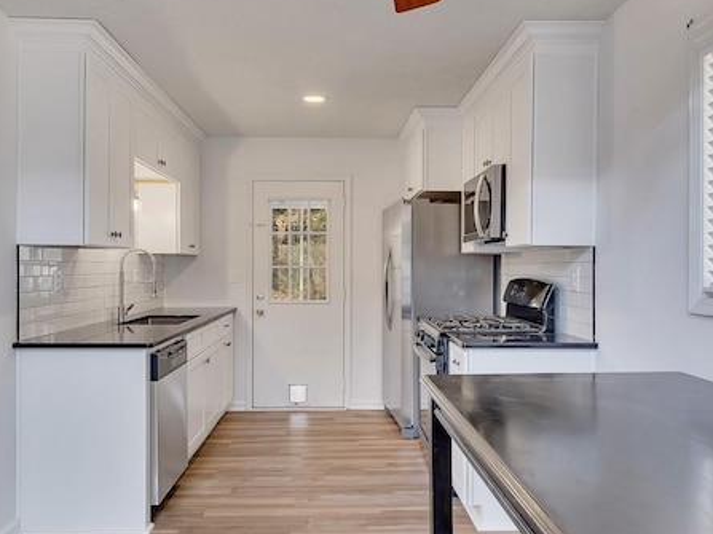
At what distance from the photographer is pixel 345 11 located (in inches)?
95.3

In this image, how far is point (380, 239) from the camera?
4.93 metres

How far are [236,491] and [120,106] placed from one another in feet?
7.58

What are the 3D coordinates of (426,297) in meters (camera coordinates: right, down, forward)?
(0.51, 0.22, 3.90)

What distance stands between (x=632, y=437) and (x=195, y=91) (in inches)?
130

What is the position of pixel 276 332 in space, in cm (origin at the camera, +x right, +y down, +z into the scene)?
(-73, 60, 489)

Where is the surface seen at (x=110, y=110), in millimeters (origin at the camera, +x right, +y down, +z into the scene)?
(-1347, -857, 2912)

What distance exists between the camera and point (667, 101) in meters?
2.09

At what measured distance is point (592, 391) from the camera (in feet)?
5.24

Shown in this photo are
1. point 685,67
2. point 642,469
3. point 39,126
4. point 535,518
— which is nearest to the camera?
point 535,518

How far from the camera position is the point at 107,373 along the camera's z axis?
8.42 feet

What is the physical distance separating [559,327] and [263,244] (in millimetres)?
2779

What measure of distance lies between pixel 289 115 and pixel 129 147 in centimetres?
136

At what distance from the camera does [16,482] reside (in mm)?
2524

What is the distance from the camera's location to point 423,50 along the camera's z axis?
2857 millimetres

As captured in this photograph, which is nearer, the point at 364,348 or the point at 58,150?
the point at 58,150

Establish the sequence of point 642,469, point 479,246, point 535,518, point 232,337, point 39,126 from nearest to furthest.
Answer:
point 535,518 < point 642,469 < point 39,126 < point 479,246 < point 232,337

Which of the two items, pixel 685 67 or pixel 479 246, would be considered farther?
pixel 479 246

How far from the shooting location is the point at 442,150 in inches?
157

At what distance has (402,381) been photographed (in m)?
4.15

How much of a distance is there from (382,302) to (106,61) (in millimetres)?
2950

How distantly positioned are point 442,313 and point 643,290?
1768 millimetres
